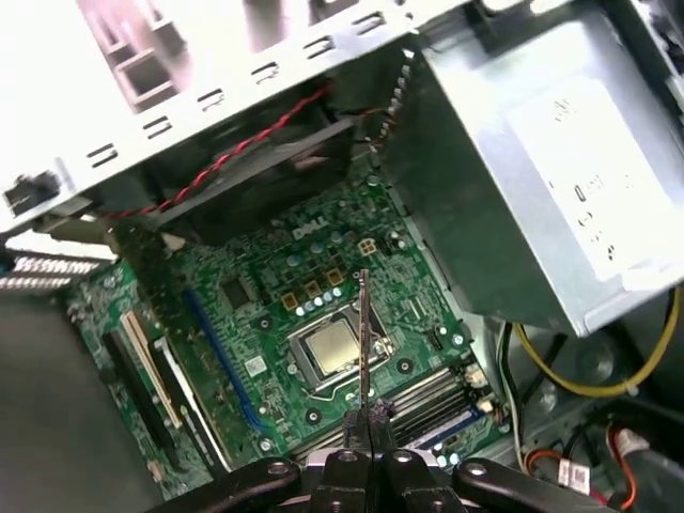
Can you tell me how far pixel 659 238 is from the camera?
17.2 cm

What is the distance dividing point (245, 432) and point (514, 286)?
187 mm

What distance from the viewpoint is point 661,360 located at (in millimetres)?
286

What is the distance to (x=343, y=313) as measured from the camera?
30.2 cm

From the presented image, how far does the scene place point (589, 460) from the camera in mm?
312

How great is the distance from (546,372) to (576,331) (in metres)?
0.118

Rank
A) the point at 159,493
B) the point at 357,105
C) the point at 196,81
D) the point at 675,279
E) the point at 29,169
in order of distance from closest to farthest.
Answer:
the point at 29,169
the point at 675,279
the point at 357,105
the point at 159,493
the point at 196,81

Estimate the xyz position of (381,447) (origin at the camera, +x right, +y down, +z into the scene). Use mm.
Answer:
(12, 56, 128)

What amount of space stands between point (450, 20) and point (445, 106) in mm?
33

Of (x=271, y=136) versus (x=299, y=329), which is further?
(x=299, y=329)

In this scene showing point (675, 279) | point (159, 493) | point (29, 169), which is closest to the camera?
point (29, 169)

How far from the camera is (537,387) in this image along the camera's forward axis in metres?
0.317

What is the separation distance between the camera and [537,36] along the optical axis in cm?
17.5

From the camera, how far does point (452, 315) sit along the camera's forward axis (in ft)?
1.020

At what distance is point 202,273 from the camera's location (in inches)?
12.07

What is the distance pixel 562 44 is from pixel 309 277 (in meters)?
0.204

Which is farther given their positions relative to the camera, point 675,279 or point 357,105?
point 357,105

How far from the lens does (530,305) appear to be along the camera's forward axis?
0.652ft

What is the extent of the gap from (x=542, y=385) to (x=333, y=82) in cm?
27.4

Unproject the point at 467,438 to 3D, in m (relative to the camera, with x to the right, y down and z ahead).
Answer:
(0.092, 0.128, 0.306)

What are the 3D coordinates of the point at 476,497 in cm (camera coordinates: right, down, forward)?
(3.3, 5.7, 10.2)

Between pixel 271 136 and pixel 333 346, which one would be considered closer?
pixel 271 136
